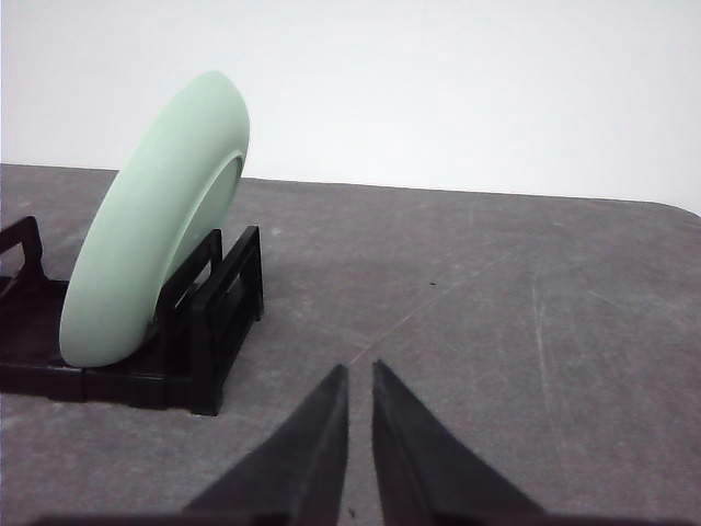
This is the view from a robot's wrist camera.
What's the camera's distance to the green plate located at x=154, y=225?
about 23.6 centimeters

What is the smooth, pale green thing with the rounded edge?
A plate

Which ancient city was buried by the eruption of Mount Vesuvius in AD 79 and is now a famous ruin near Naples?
Pompeii was buried by that eruption.

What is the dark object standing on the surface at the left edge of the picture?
It is a black rack with upright slotted dividers.

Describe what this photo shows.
A pale green plate stands tilted in a black rack on the left side of a dark grey surface. The rest of the surface is mostly bare, with a few faint lines on it, and the background is plain white. Two dark gripper fingers reach in from the bottom of the view.

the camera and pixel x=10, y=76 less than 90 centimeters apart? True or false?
true

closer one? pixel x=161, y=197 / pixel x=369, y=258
pixel x=161, y=197

